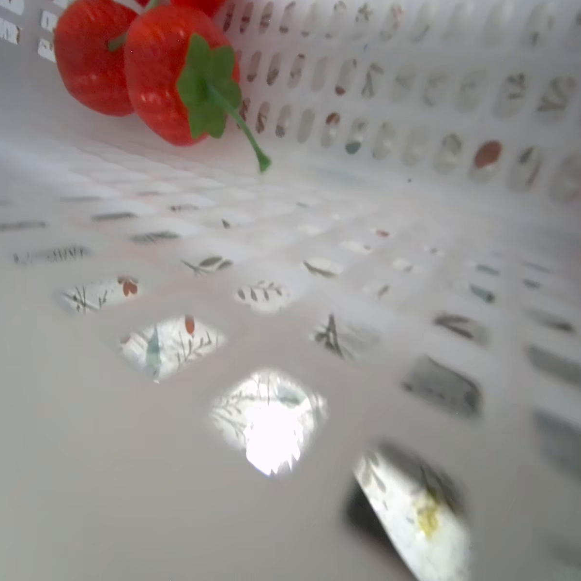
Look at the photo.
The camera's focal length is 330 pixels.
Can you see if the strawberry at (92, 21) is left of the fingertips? yes
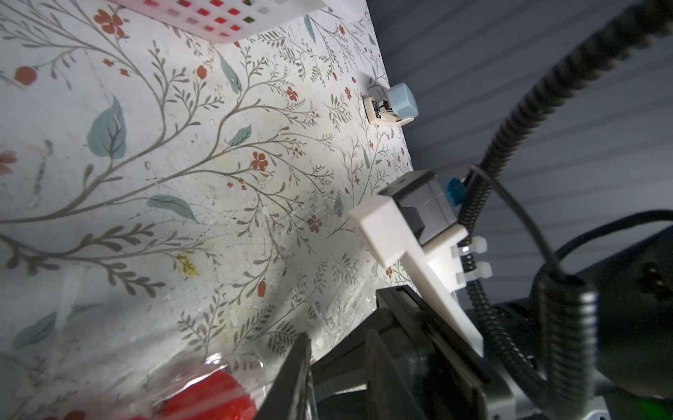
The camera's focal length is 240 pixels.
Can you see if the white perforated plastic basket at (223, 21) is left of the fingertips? yes
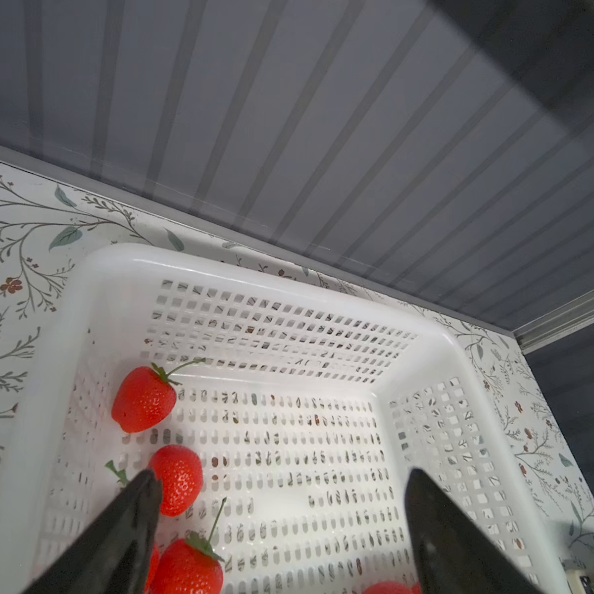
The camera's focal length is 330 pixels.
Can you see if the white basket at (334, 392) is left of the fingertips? no
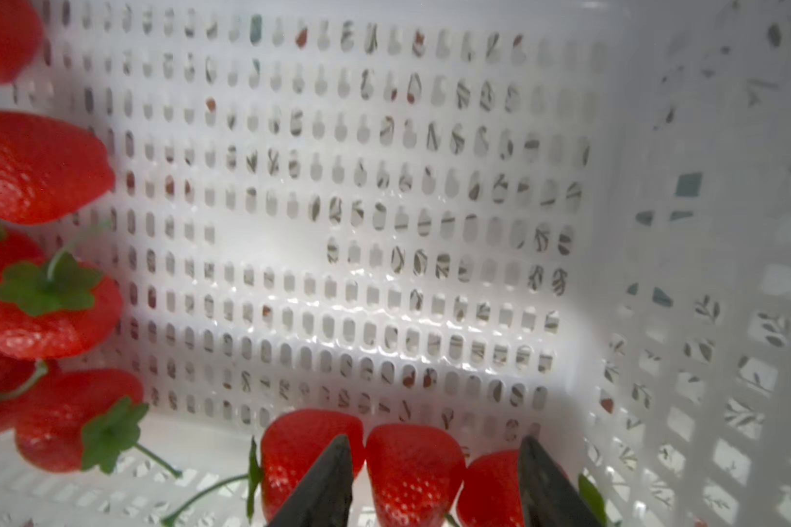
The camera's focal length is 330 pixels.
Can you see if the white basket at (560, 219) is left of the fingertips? no
